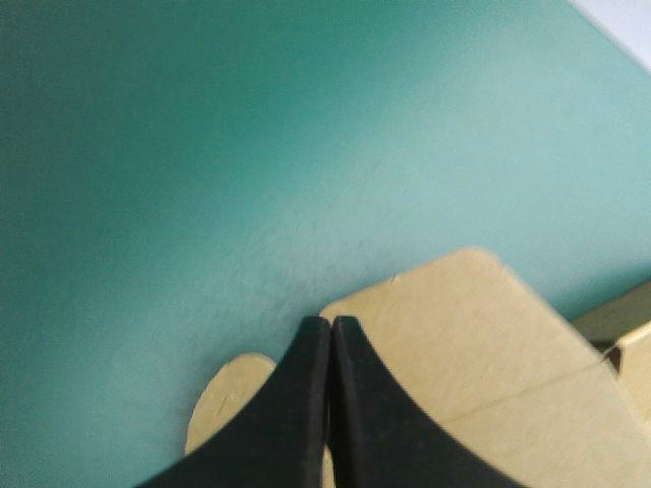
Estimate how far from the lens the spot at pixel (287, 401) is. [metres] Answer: ~0.081 metres
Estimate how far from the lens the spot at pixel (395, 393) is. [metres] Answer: ~0.085 metres
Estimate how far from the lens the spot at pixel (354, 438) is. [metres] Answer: ~0.072 metres
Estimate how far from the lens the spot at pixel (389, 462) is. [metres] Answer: ~0.065 metres
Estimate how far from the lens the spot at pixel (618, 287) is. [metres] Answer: ~0.415 metres
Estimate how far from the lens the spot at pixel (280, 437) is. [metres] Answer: ~0.071 metres
